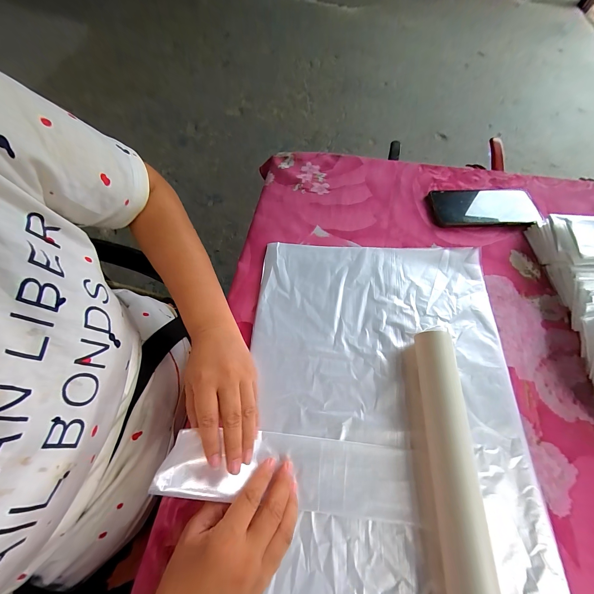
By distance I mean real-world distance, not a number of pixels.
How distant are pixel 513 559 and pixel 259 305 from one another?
351mm

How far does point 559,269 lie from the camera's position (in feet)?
1.164

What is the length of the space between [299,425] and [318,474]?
0.048 m

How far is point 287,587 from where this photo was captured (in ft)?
0.751

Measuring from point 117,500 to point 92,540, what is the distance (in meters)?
0.037

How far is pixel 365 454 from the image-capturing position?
26.8 cm

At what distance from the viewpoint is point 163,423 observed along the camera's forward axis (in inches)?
11.87

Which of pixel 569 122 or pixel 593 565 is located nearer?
pixel 593 565

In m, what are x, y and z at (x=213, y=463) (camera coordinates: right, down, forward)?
(-0.072, 0.144, 0.226)

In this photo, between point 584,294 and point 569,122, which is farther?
point 569,122

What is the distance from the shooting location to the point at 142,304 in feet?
1.269

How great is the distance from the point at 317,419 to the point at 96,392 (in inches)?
8.13

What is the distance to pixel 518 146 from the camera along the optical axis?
51.86 inches

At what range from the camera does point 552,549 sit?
0.777 feet

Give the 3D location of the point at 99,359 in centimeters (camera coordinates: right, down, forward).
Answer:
(-15.9, 5.0, 21.1)

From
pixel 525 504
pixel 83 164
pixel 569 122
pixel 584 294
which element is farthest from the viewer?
pixel 569 122

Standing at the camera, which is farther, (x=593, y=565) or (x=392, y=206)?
(x=392, y=206)

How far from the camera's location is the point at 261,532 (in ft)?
0.691

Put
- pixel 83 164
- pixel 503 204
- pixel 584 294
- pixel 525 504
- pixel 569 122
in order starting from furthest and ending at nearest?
pixel 569 122, pixel 503 204, pixel 584 294, pixel 525 504, pixel 83 164

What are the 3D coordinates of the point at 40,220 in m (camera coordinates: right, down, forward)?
(-0.187, -0.055, 0.190)

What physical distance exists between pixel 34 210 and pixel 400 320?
365 millimetres

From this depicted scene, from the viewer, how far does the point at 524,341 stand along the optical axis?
323 millimetres

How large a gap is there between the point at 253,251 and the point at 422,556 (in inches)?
15.21
